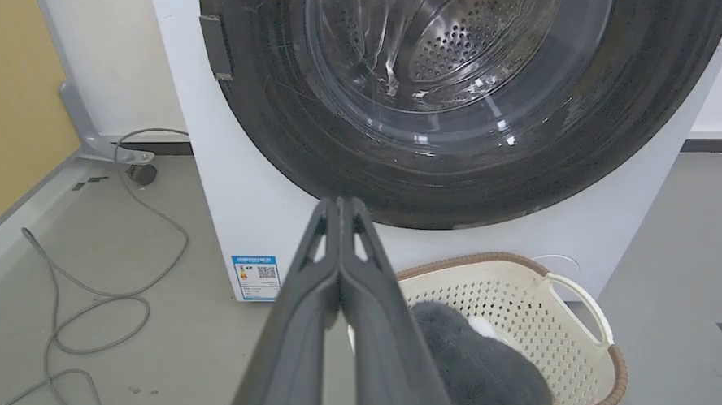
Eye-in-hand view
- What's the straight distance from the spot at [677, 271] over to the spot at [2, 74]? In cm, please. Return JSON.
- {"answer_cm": 139.3}
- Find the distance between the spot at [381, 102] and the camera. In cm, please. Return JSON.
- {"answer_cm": 48.6}
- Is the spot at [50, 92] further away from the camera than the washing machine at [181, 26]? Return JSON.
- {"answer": true}
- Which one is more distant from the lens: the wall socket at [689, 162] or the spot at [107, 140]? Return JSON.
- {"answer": null}
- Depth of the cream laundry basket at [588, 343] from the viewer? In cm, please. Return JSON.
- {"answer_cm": 50.1}
